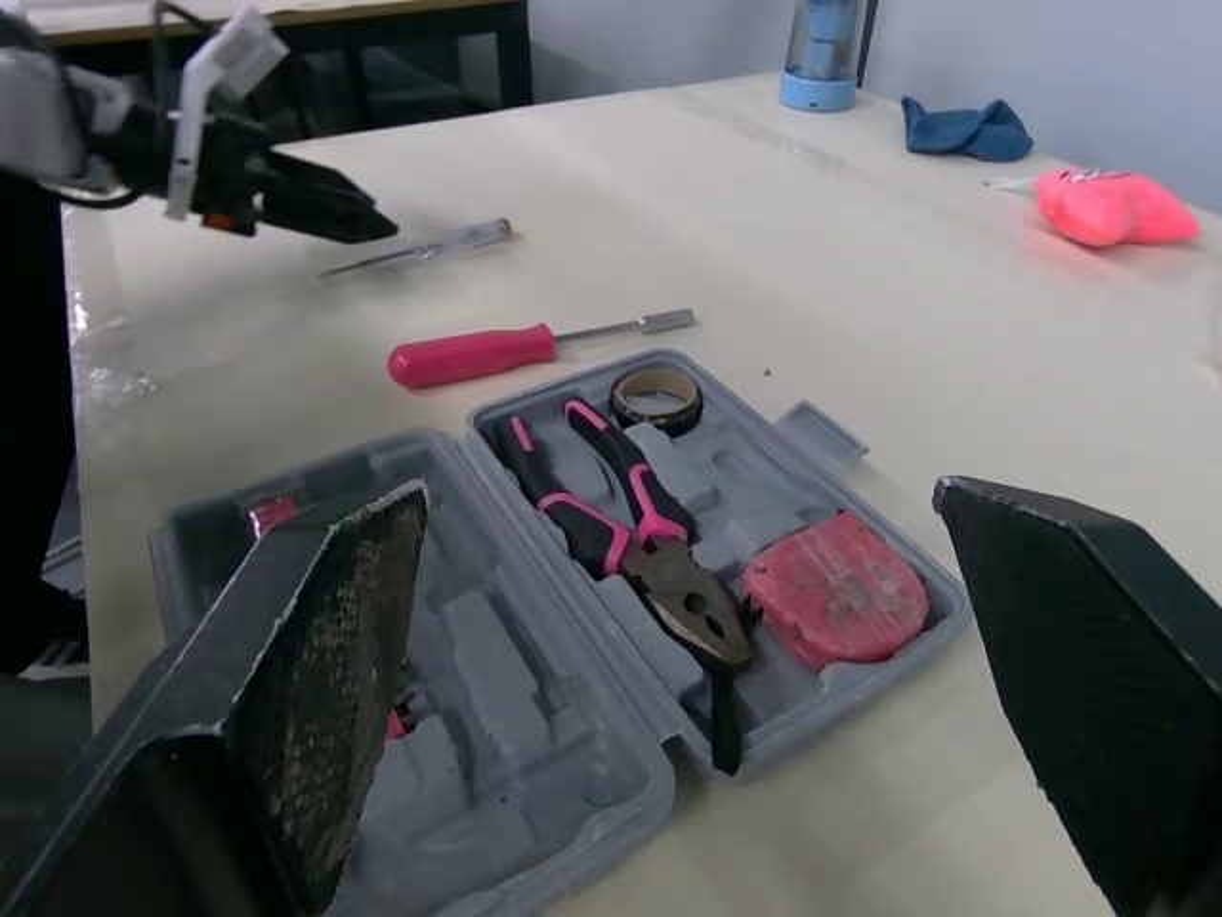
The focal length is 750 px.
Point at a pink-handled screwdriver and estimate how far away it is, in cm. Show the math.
Pixel: (443, 362)
Opposite edges: (388, 370), (695, 319)
Apparent span = √((695 - 388)² + (370 - 319)²) = 311 px
Physical span ≈ 17.1 cm
Depth = focal length · physical span / apparent span = 750 · 17.1 / 311 = 41.2 cm
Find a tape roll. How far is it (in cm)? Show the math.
Pixel: (673, 419)
Opposite edges: (611, 391), (701, 408)
Apparent span = √((701 - 611)² + (408 - 391)²) = 92 px
Physical span ≈ 4.3 cm
Depth = focal length · physical span / apparent span = 750 · 4.3 / 92 = 35.1 cm
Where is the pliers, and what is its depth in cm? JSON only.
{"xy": [680, 593], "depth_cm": 26.3}
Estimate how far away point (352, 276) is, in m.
0.474
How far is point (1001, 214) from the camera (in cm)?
55.3
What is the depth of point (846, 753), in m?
0.230
